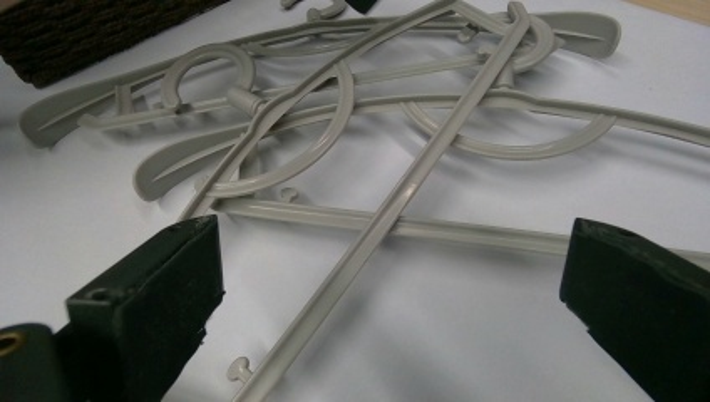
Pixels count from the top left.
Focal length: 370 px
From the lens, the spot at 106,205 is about 9 inches away.
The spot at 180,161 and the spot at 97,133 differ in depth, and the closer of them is the spot at 180,161.
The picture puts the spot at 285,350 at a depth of 7 inches.
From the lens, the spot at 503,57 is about 9 inches away.
